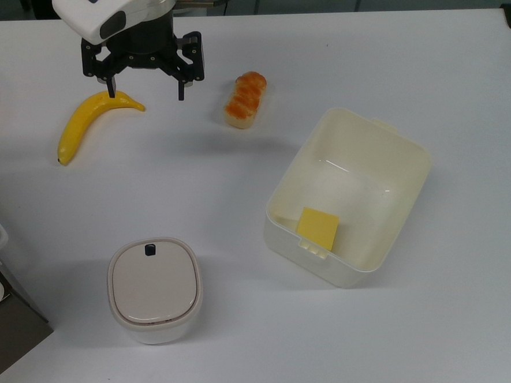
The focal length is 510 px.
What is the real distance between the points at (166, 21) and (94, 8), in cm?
9.3
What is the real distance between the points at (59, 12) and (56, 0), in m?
0.011
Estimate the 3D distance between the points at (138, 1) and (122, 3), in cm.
1.6
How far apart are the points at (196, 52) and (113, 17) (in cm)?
13.9
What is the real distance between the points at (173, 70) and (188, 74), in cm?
2.6
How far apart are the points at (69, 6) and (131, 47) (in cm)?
8.9
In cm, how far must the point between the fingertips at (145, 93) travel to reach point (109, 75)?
6.4
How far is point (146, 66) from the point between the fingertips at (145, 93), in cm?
6.7
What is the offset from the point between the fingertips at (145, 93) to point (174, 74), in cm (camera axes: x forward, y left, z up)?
-5.2, -4.2, 1.2
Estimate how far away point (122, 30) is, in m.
0.555
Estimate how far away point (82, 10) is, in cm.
49.6
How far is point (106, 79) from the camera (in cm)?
66.2
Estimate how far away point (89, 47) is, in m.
0.604
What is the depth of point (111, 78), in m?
0.675
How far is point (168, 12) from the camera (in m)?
0.555
